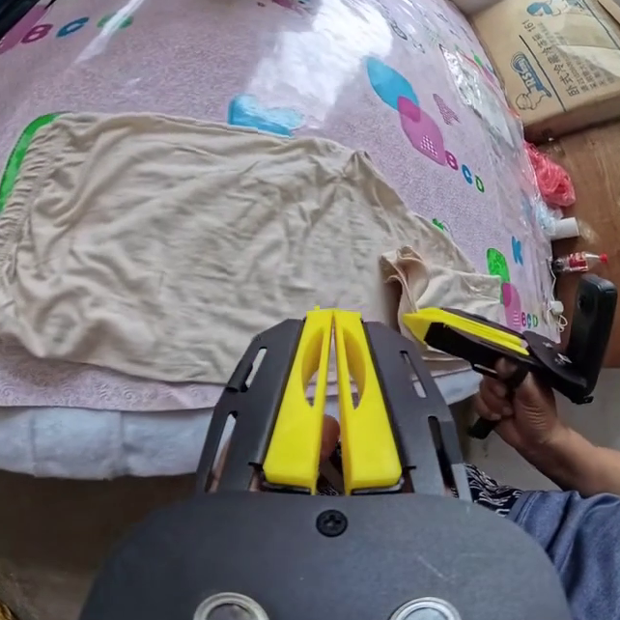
[request] i need the depth for the spot at (283, 427)
Use centimeters. Roughly is fine.
[reply] 7 cm
[request] Can you tell if the spot at (275, 192) is more than 37 cm away from the camera?
[reply] No
[request] Next: the spot at (197, 351) or the spot at (526, 239), which is closer to the camera?
[reply] The spot at (197, 351)
[request] How far back from the lens is the spot at (138, 272) in centimeters? Roughly is fine.
[reply] 16 cm
[request] how far away is the spot at (416, 143) from the camera in this shot
Use centimeters. Roughly is fine.
[reply] 35 cm
[request] How far is the spot at (416, 143) away from the spot at (283, 427) in centimeters? Roughly is fine.
[reply] 44 cm
[request] Tell me how far into the scene the spot at (544, 193) sits, measured from the camera. Use centimeters. Roughly is fine.
[reply] 72 cm
